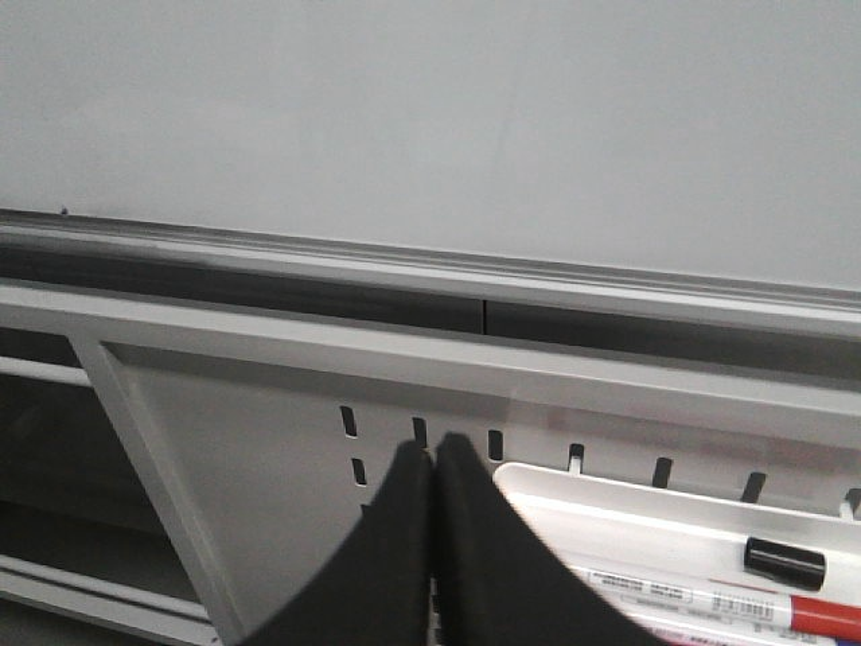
Measure the gap from the fingertips to the white tray @ (607, 498).
Answer: approx. 9.3 inches
